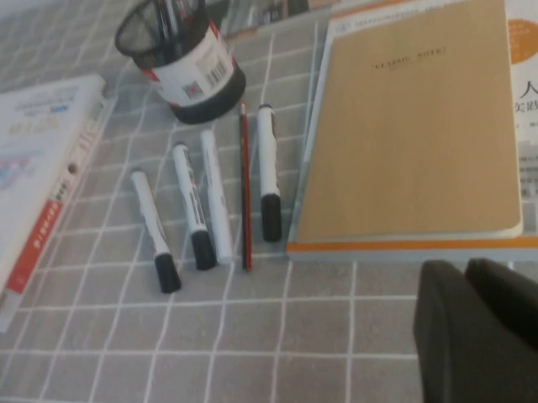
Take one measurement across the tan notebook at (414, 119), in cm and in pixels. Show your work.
True size ≈ 14.5 cm
Edges: (312, 123), (513, 117)
Size in pixels = √((513 − 312)² + (123 − 117)²) = 201 px
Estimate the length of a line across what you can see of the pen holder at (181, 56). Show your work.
True size ≈ 7.7 cm
Edges: (152, 84), (217, 28)
Size in pixels = √((217 − 152)² + (84 − 28)²) = 86 px
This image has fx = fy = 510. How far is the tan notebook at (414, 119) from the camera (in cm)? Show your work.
Depth = focal length × true size ÷ size in pixels = 510 × 14.5 ÷ 201 = 36.8 cm
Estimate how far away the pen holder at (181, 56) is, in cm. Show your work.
Depth = focal length × true size ÷ size in pixels = 510 × 7.7 ÷ 86 = 45.7 cm
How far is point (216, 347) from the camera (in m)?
0.35
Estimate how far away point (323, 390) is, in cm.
31.0
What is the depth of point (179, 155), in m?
0.46
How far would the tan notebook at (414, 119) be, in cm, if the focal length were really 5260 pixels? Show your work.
Depth = focal length × true size ÷ size in pixels = 5260 × 14.5 ÷ 201 = 379.5 cm
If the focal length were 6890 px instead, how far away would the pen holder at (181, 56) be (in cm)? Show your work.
Depth = focal length × true size ÷ size in pixels = 6890 × 7.7 ÷ 86 = 616.9 cm
